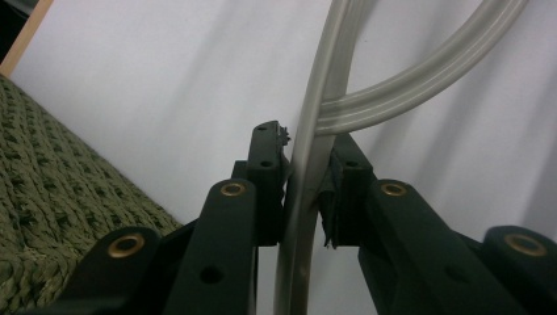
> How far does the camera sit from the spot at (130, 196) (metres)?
~0.171 m
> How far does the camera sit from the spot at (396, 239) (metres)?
~0.061 m
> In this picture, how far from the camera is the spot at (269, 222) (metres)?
~0.087 m
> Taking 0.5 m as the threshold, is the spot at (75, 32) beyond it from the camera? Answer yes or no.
no
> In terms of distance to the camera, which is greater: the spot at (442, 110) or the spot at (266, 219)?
the spot at (442, 110)
